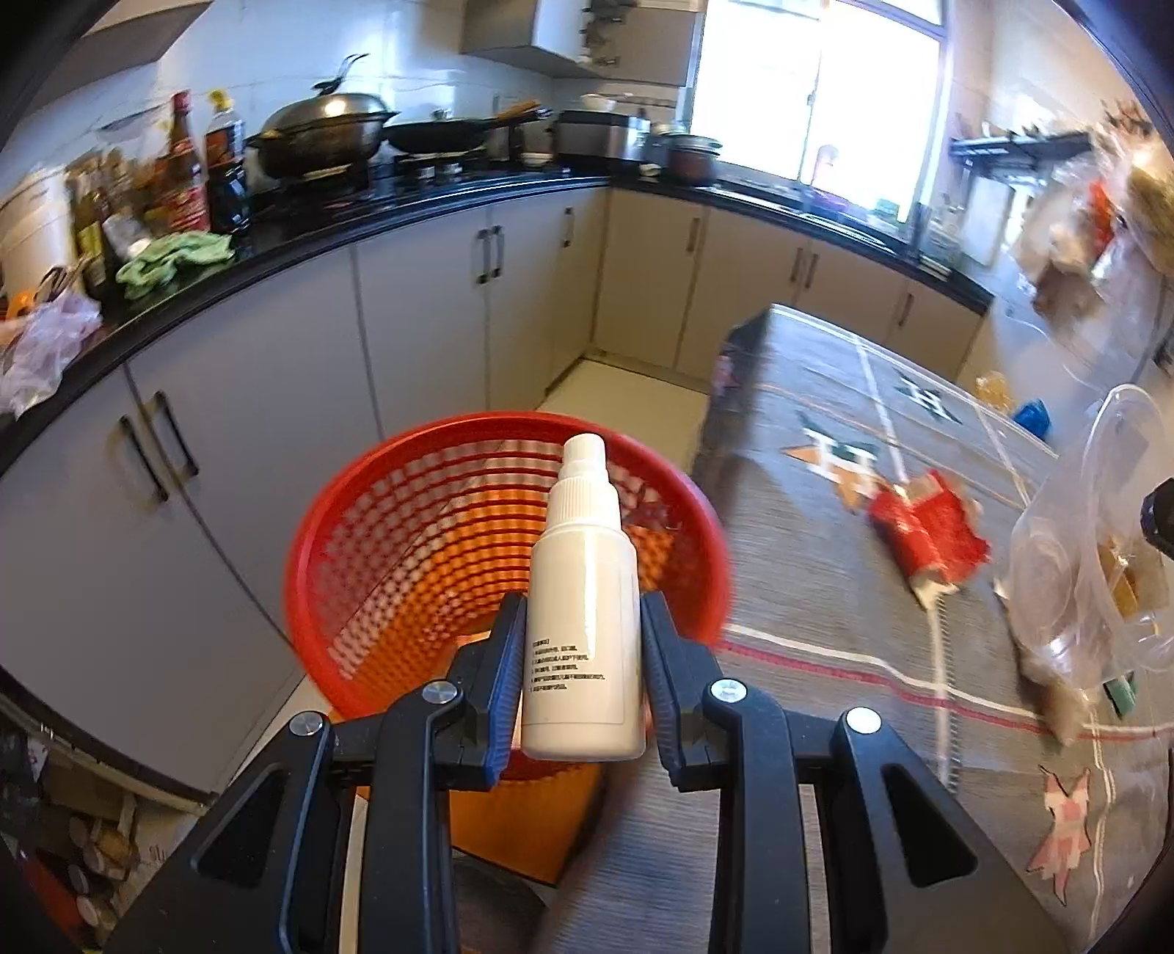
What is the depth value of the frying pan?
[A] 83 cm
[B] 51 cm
A
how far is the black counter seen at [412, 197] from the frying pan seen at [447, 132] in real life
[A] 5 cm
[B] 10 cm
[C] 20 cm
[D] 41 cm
D
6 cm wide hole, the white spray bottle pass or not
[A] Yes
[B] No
A
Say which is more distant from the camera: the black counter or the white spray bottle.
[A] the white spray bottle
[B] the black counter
B
